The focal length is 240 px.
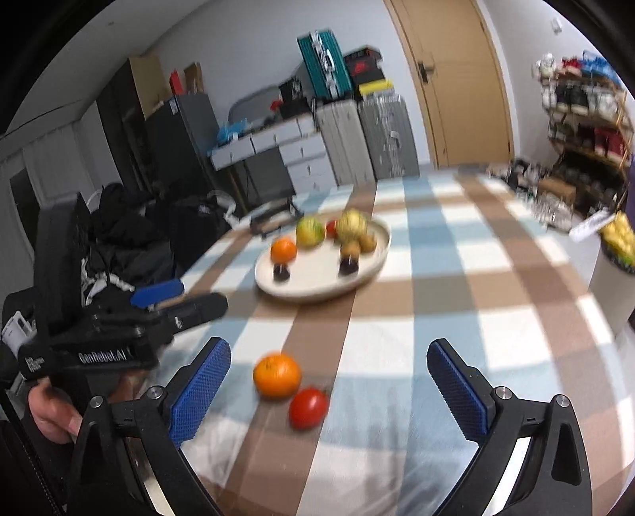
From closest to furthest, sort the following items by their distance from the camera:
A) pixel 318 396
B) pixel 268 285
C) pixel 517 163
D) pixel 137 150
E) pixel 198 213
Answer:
pixel 318 396 → pixel 268 285 → pixel 198 213 → pixel 517 163 → pixel 137 150

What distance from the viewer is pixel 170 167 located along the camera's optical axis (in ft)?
6.339

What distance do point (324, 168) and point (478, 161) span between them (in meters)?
1.585

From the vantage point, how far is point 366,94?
148.4 cm

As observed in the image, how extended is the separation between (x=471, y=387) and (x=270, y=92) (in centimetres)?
257.3

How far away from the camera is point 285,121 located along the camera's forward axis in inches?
64.67

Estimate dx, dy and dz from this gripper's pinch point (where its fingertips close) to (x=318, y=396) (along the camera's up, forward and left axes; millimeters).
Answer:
(-52, 33, 9)

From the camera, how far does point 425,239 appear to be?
0.326 meters

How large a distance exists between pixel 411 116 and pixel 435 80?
1.566 ft

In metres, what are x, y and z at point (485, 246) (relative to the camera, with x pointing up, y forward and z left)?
(0.037, 0.272, -0.205)

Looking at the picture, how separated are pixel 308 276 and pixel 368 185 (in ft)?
1.250

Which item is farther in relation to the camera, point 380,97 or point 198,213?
point 380,97

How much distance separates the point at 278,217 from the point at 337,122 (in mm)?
1396

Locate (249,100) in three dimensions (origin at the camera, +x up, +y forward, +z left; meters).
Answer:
(1.737, 1.879, 0.799)

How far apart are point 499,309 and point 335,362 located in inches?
6.56

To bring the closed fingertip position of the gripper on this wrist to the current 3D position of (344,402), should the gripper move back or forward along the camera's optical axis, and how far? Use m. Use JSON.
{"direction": "forward", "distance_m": 0.047}

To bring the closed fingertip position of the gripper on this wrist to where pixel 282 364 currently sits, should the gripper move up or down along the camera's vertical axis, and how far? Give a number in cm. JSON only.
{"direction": "down", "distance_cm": 3.4}

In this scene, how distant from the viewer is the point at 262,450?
0.501 ft

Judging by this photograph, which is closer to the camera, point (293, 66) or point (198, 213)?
point (198, 213)

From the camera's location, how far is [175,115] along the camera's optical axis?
1574 millimetres

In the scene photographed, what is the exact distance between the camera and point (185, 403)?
6.4 cm

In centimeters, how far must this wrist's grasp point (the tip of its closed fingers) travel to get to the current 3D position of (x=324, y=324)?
12.5

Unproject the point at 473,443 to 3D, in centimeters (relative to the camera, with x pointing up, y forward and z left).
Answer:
(-11.4, 11.4, -9.8)

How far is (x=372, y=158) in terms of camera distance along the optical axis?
5.572 ft

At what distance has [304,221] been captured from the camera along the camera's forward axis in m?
0.377

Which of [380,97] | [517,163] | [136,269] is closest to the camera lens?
[136,269]

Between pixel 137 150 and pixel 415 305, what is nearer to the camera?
pixel 415 305
